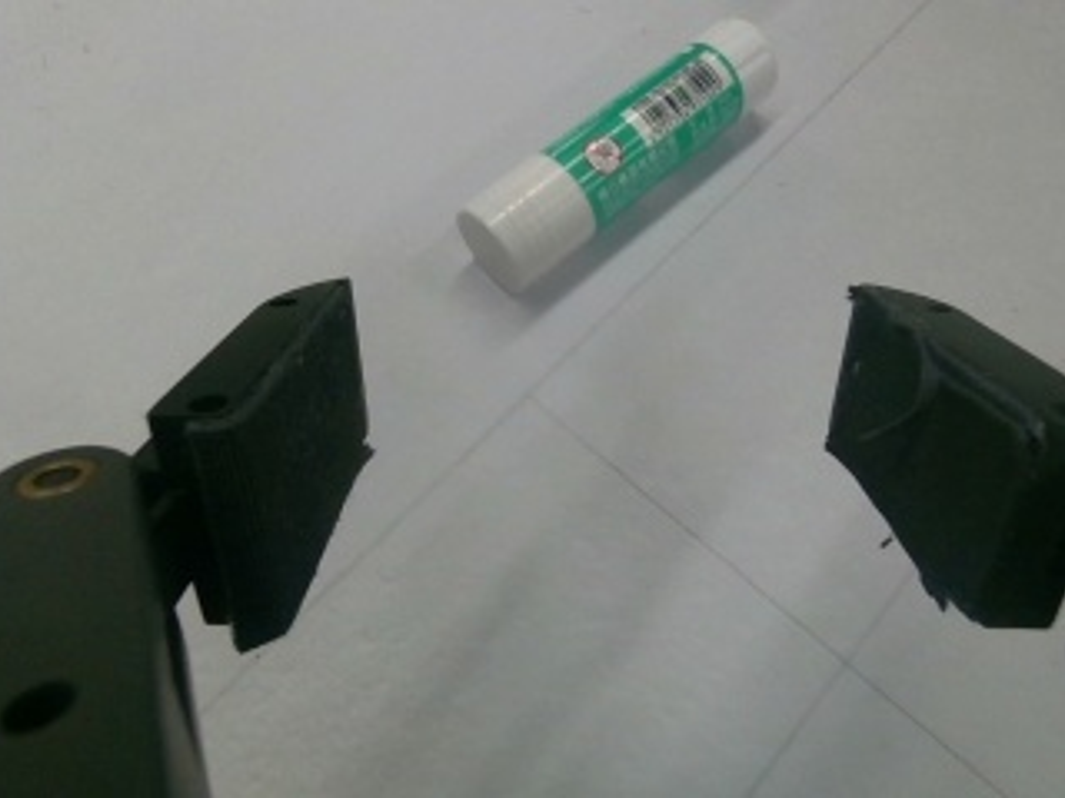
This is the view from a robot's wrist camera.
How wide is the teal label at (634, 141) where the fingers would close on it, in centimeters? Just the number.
2.2
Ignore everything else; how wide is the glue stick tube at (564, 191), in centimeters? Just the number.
2.4
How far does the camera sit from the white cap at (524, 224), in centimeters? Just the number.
17.5
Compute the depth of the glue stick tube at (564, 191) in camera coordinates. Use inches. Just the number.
7.0
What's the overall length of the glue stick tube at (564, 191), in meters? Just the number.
0.099
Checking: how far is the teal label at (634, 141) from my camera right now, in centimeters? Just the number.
18.2
